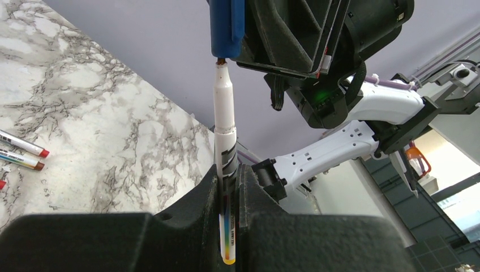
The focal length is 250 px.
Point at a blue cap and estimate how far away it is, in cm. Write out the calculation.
Pixel: (224, 38)
Endpoints: (210, 29), (244, 29)
Span in pixels = 244 - 210 = 34 px
Real span ≈ 1.1 cm
Distance = focal length * real span / span in pixels = 250 * 1.1 / 34 = 8.1 cm
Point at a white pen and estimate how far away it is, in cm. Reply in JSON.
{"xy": [225, 130], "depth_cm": 10.4}
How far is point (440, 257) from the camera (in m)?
1.691
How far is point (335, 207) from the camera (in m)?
2.446
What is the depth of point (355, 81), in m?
0.275
